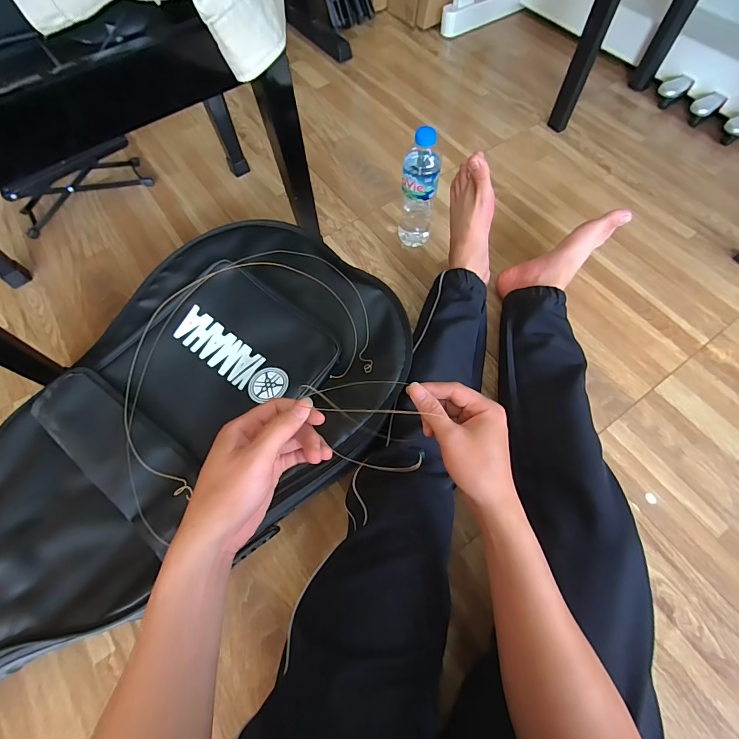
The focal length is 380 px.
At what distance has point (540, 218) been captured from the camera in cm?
77.9

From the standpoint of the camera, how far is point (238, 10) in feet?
1.122

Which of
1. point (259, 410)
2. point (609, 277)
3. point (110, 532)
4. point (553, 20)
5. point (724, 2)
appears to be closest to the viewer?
point (259, 410)

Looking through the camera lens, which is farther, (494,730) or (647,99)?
(647,99)

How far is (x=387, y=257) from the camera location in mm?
749

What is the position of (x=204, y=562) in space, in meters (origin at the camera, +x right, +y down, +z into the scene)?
(-0.120, 0.140, 0.275)

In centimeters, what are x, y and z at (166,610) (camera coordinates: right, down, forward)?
(-14.1, 16.8, 26.3)

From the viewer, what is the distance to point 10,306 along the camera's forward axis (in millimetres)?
728

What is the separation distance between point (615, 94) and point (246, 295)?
1075 millimetres

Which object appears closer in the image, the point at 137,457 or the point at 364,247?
the point at 137,457

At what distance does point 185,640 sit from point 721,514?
2.204 ft

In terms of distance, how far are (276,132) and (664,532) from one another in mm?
778

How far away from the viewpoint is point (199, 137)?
93.5cm

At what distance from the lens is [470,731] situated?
39.0cm

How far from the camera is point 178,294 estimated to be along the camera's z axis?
546mm

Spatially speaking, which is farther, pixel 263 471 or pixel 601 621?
pixel 601 621

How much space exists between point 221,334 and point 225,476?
310 millimetres

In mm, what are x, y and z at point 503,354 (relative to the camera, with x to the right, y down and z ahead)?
(214, -24, 601)

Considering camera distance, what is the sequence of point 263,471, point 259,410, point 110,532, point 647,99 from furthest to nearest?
1. point 647,99
2. point 110,532
3. point 259,410
4. point 263,471

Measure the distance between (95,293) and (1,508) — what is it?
43.0 cm

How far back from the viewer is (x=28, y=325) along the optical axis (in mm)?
707

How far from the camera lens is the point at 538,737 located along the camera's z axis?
0.302 metres

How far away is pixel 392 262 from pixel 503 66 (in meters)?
0.805
